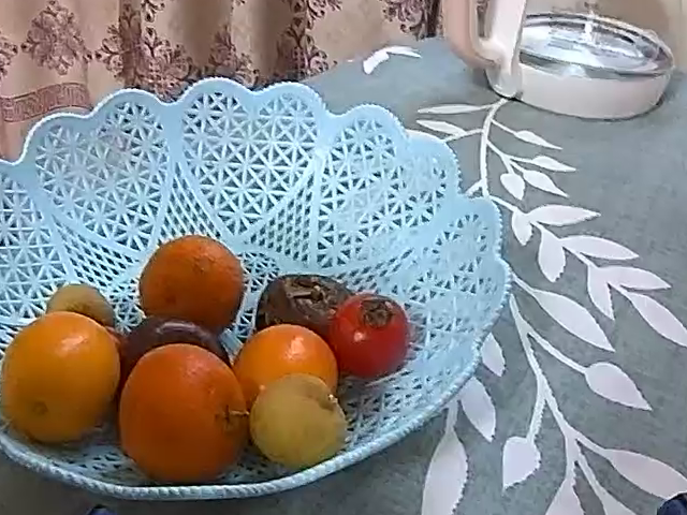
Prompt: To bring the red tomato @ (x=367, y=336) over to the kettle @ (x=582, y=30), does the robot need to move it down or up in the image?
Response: up

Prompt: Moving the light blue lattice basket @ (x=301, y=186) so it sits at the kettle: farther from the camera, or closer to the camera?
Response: farther

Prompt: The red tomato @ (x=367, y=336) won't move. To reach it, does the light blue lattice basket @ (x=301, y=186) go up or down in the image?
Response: down

